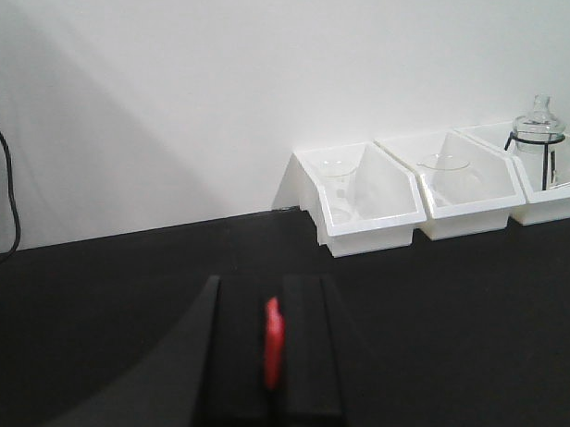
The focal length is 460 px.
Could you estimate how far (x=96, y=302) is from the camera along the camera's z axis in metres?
0.660

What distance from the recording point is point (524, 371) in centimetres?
49.5

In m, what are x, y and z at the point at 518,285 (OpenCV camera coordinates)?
(0.309, 0.094, 0.624)

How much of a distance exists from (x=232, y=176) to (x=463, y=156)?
1.382ft

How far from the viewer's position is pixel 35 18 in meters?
0.674

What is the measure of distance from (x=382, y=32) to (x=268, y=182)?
1.098ft

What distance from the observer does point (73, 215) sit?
32.02 inches

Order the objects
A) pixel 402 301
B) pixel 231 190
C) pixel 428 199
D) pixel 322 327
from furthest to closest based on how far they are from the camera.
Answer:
1. pixel 231 190
2. pixel 428 199
3. pixel 402 301
4. pixel 322 327

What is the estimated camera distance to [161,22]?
2.340 feet

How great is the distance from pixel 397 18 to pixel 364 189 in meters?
0.306

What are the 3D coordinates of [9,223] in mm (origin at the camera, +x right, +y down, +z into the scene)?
(-483, 17, 795)

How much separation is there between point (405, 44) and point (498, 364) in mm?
552

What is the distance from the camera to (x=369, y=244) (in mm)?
713

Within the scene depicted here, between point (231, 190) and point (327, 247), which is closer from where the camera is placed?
point (327, 247)

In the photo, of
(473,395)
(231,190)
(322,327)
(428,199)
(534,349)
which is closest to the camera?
(322,327)

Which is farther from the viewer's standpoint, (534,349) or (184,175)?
(184,175)

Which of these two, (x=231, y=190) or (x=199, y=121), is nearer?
(x=199, y=121)

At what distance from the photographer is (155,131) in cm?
78.2

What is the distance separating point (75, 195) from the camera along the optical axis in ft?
2.621

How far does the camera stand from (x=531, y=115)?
2.511 ft

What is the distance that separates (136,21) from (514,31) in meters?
0.668

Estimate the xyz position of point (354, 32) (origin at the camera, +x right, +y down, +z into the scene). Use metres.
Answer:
(0.120, -0.313, 0.782)

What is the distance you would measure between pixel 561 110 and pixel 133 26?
82.9 centimetres
